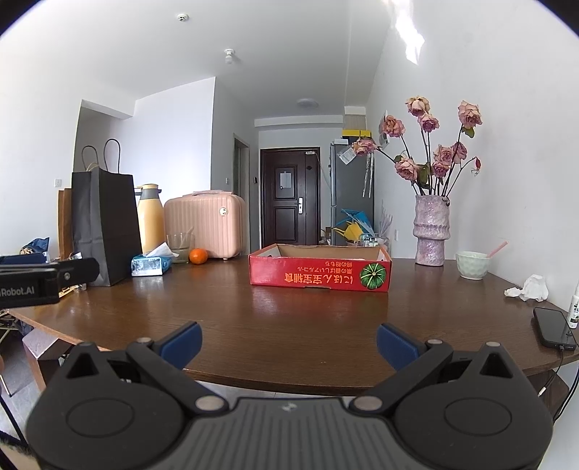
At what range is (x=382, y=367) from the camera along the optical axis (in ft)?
0.940

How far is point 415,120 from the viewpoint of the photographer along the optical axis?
4.697 feet

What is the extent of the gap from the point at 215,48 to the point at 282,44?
706 millimetres

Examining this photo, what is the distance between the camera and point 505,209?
0.613m

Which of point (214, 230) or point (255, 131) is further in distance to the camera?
point (255, 131)

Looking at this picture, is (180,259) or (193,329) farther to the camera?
(180,259)

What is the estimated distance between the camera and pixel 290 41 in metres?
2.021

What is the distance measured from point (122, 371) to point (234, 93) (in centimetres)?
417.6

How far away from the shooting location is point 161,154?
301.4 centimetres

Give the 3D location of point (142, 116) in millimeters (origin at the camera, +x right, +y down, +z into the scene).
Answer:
(-2084, -2029, 2966)

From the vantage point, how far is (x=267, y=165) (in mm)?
5017

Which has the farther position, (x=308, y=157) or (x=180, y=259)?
(x=308, y=157)

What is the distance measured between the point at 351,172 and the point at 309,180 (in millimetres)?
1831

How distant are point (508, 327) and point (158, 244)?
112.8 cm

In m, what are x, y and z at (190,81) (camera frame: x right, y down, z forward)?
(-1.307, -2.351, 2.777)

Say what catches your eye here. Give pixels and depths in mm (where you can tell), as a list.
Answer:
- shallow red cardboard box [319, 271]: 585 mm
- phone [551, 328]
- yellow flask [151, 221]: 961 mm
- brown table [289, 319]: 436 mm
- pink spoon [498, 248]

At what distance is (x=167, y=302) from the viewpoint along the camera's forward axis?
504mm

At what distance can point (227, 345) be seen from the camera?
0.347 metres
